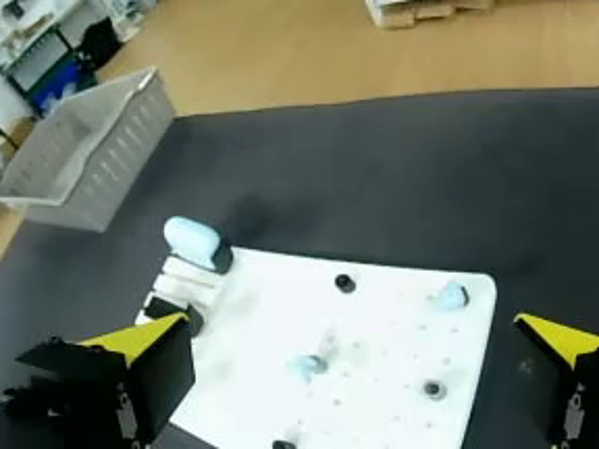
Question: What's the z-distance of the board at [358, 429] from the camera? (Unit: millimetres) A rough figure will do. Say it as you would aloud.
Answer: Two hundred forty-eight millimetres

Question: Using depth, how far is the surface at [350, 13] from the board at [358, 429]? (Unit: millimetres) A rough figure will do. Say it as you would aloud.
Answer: Two thousand three hundred thirty-five millimetres

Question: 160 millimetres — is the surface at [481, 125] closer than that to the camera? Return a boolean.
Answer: False

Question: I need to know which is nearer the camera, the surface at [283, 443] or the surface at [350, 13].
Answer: The surface at [283, 443]

